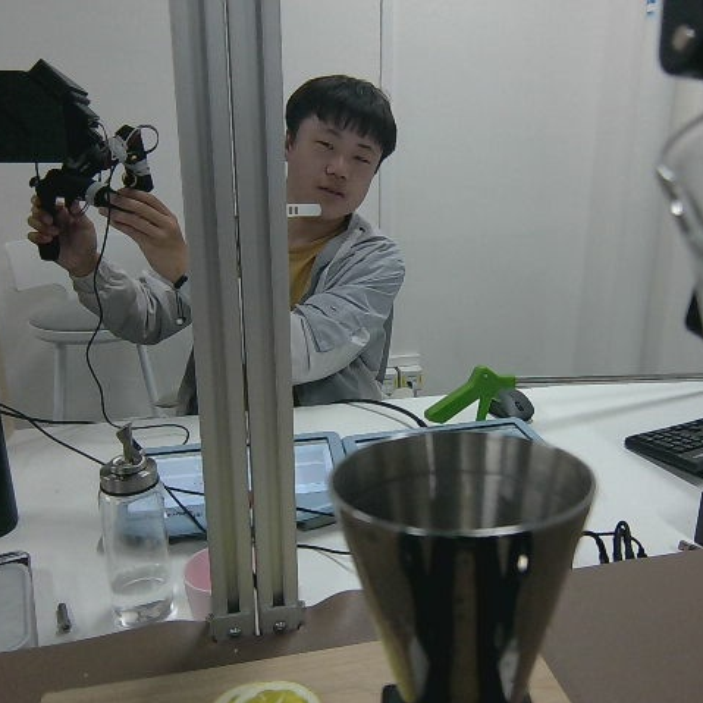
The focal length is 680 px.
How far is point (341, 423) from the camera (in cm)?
115.1
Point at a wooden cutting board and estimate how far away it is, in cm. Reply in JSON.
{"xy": [351, 674], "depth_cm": 45.8}
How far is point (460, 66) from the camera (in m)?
2.352
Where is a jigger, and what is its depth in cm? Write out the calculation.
Location: (468, 578)
Edge pixels: (357, 567), (570, 567)
Size in the image = 570 - 357 = 213 px
True size ~ 3.8 cm
Distance from the camera = focal length * true size / size in the image = 680 * 3.8 / 213 = 12.1 cm
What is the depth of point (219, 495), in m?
0.473
